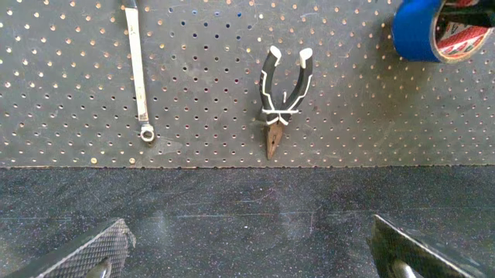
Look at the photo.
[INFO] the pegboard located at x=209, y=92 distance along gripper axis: 25 centimeters.
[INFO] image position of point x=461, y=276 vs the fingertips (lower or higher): Lower.
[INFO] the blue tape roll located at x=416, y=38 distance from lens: 29 centimeters.
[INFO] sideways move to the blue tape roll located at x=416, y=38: Right by 18 centimeters.
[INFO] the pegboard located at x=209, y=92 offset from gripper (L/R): Left by 6 centimeters.
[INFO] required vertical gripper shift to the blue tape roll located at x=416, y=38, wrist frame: Up by 5 centimeters.
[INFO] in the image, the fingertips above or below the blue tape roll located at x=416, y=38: Below.
